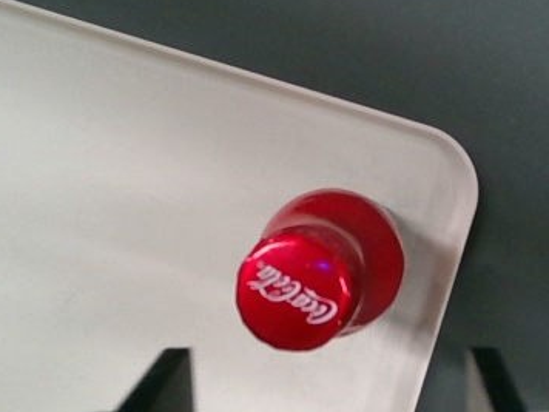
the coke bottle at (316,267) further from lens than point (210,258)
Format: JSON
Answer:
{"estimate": false}
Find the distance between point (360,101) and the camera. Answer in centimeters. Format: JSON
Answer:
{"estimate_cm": 32.0}
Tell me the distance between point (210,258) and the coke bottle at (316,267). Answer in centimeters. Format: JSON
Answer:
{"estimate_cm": 20.3}
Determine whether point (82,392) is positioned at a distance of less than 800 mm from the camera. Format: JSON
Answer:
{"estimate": true}
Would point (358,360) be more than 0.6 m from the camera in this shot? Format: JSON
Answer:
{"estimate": false}
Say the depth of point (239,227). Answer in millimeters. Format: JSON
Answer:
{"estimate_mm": 330}
